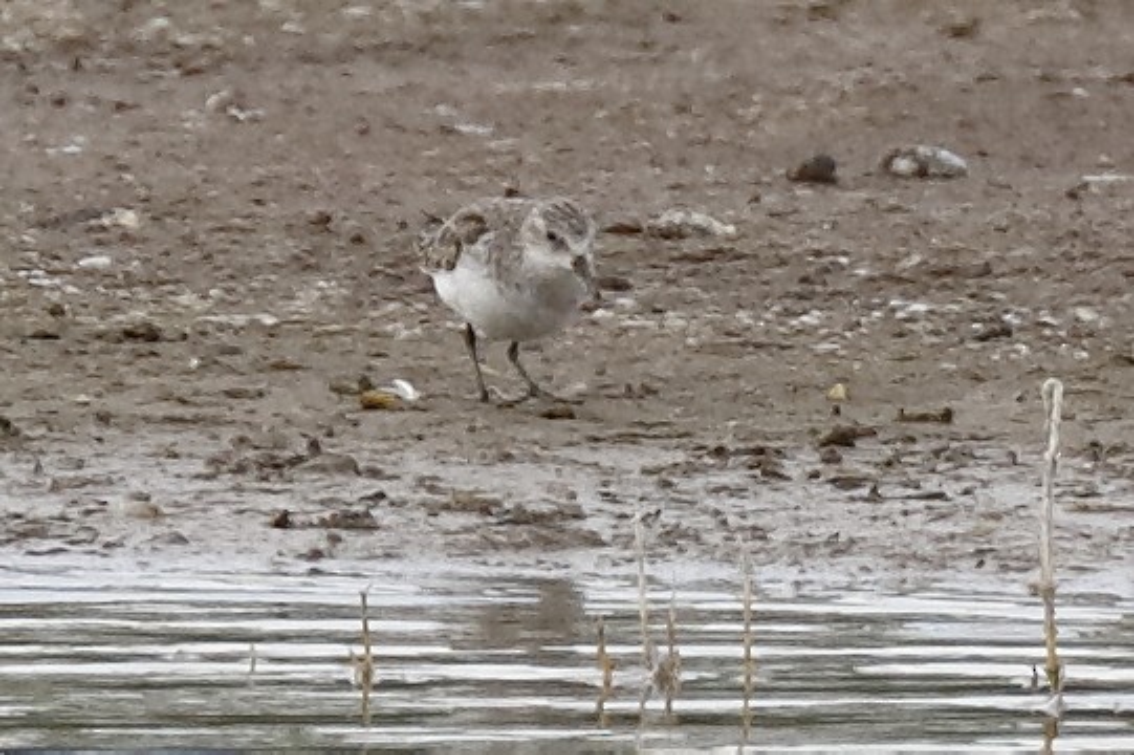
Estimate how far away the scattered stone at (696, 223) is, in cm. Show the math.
Endpoints: (644, 225), (734, 225)
True size ~ 35.5 cm
Size in the image = 734 - 644 = 90 px
Focal length ~ 3570 px
Distance from the camera = focal length * true size / size in the image = 3570 * 35.5 / 90 = 1408.2 cm
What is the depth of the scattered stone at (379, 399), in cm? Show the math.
Endpoints: (358, 401), (406, 402)
True size ~ 15.9 cm
Size in the image = sqrt((406 - 358)**2 + (402 - 401)**2) = 48 px
Distance from the camera = focal length * true size / size in the image = 3570 * 15.9 / 48 = 1182.6 cm
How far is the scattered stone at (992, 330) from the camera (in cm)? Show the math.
Endpoints: (972, 336), (1013, 329)
True size ~ 15.2 cm
Size in the image = sqrt((1013 - 972)**2 + (336 - 329)**2) = 42 px
Distance from the camera = focal length * true size / size in the image = 3570 * 15.2 / 42 = 1292.0 cm
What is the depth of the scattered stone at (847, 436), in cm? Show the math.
Endpoints: (821, 436), (875, 435)
True size ~ 17.2 cm
Size in the image = sqrt((875 - 821)**2 + (436 - 435)**2) = 54 px
Distance from the camera = focal length * true size / size in the image = 3570 * 17.2 / 54 = 1137.1 cm
